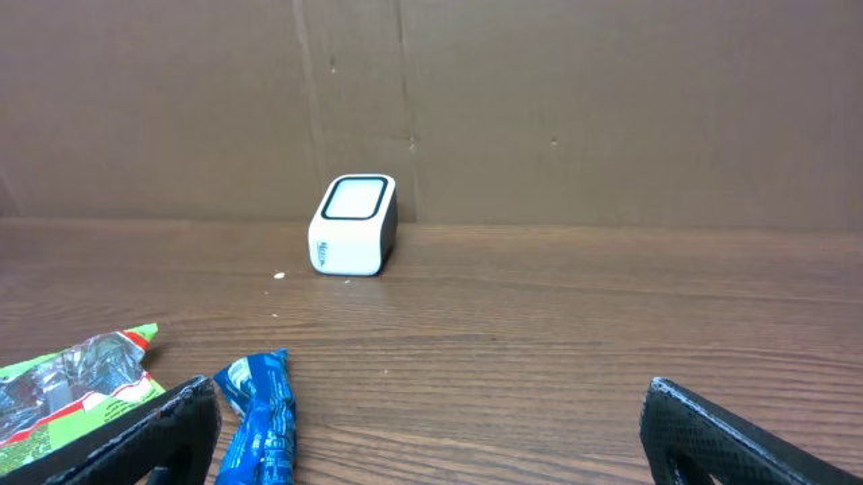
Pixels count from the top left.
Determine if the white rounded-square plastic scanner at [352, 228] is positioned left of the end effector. Yes.
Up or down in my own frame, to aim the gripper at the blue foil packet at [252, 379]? For pointing at the blue foil packet at [252, 379], the required vertical shift in the end effector's frame is down.
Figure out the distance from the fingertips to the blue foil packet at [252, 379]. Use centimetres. The blue foil packet at [252, 379] is 25.8 cm away.
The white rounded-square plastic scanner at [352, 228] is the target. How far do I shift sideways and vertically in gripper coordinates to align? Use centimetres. The sideways and vertical offset from the gripper's axis to the white rounded-square plastic scanner at [352, 228] is 9.1 cm to the left and 12.9 cm down.
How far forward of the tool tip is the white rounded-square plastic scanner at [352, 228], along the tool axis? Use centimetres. 40.1 cm from the fingertips.
